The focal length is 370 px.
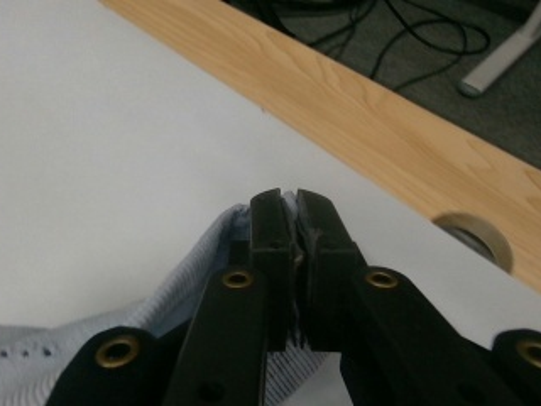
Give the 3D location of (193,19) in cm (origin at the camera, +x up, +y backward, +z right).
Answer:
(17.7, -35.0, -7.4)

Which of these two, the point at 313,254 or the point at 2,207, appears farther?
the point at 2,207

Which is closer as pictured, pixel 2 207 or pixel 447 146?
pixel 2 207

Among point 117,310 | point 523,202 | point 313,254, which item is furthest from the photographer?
point 523,202

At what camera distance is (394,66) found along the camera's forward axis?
127.2 centimetres

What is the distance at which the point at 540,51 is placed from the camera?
1.32 meters

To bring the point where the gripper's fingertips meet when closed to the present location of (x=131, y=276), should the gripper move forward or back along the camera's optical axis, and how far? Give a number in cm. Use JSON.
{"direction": "forward", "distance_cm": 7.7}

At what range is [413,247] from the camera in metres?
0.20

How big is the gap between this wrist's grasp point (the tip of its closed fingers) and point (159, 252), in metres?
0.11

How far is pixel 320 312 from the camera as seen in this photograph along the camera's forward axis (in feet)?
0.27

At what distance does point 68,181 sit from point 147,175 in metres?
0.05

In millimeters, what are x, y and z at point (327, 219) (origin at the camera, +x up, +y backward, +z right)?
(-4, -95, 14)

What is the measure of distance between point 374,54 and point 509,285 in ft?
4.17

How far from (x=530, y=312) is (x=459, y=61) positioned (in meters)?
1.33

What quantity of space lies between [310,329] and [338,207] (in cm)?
13.8

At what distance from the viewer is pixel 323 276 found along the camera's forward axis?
0.264 feet

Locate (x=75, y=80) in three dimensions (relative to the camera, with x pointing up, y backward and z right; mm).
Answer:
(94, -274, -150)

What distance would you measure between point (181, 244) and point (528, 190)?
22.5 centimetres

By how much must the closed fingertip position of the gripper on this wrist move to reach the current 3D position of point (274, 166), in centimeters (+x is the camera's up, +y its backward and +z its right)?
(2.9, -11.8, 0.0)

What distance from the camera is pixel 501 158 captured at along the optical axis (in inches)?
10.35

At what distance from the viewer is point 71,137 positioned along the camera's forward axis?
24.3 cm

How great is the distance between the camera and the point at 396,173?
0.26m

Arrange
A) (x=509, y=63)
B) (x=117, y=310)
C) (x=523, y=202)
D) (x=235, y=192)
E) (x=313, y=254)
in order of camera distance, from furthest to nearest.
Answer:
(x=509, y=63) > (x=523, y=202) > (x=235, y=192) > (x=117, y=310) > (x=313, y=254)

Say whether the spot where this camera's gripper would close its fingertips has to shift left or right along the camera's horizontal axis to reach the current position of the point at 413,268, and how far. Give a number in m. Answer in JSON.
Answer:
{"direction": "right", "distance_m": 0.071}

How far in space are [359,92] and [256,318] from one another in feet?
0.88

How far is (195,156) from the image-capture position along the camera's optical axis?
234mm

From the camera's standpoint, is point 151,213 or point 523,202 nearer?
point 151,213
